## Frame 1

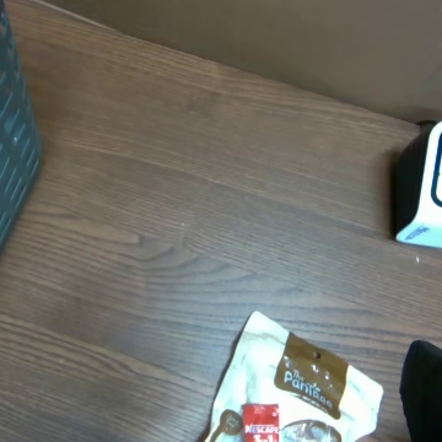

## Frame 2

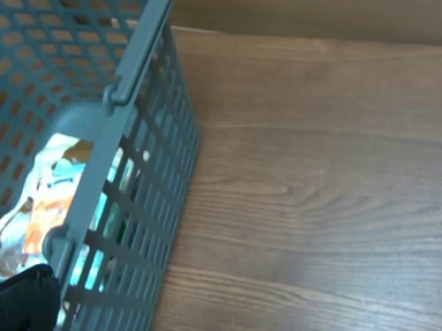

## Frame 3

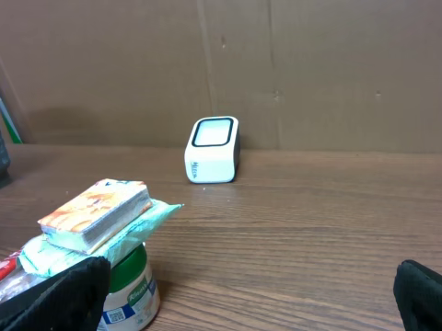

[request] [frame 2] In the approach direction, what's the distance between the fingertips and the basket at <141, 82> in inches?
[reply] 7.0 in.
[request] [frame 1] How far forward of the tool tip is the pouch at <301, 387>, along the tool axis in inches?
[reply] 8.0 in.
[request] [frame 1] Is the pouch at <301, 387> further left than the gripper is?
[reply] No.
